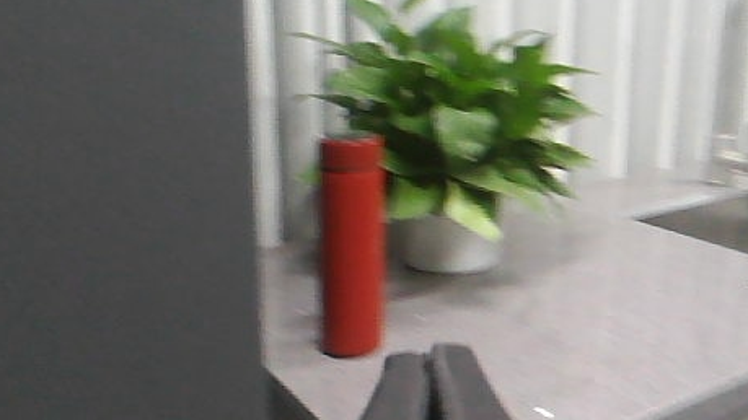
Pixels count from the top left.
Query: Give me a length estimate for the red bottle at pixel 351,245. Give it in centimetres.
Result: 22.7 centimetres
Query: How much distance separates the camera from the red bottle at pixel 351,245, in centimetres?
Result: 78.2 centimetres
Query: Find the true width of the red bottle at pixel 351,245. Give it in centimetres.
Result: 6.7 centimetres
